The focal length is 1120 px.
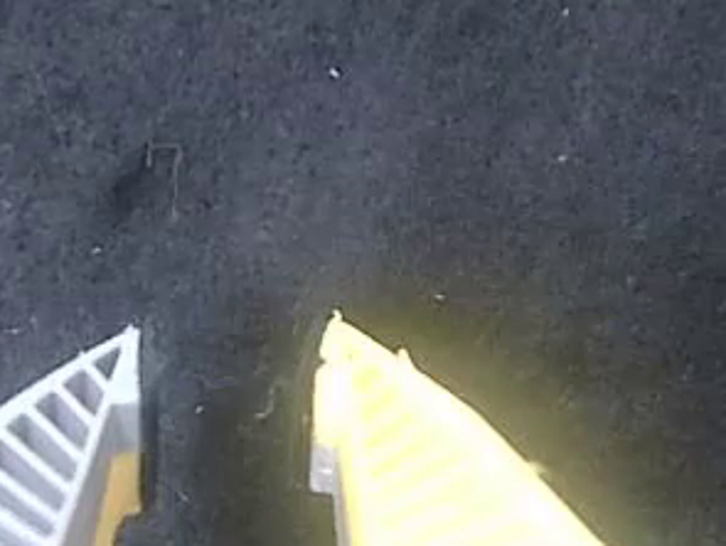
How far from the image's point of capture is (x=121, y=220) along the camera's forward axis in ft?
0.451

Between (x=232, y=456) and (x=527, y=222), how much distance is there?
4.7 centimetres

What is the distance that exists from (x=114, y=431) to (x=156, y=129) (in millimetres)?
46

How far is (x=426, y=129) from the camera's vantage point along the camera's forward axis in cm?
13.9

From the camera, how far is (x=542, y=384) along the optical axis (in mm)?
142

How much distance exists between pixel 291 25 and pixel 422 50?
17mm

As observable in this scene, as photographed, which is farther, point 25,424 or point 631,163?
point 631,163

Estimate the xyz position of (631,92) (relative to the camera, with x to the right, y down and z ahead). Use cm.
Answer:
(3.3, -2.3, 14.1)

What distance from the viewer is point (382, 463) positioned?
0.354 feet

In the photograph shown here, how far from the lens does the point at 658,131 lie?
14.2cm

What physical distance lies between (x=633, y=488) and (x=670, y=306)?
2.3cm

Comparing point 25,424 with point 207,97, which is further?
point 207,97

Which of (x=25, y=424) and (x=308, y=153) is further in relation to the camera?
(x=308, y=153)

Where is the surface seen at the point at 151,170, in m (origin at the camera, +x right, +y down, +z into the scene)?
(-0.026, -0.013, 0.137)

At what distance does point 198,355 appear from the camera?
0.454 ft

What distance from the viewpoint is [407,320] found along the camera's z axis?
0.460 feet

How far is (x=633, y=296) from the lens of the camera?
0.142 meters

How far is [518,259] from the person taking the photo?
0.141 metres

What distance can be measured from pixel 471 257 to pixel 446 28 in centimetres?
2.9

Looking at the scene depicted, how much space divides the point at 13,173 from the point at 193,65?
2.6 centimetres

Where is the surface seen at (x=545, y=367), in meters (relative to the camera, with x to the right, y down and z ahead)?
(0.022, 0.012, 0.142)
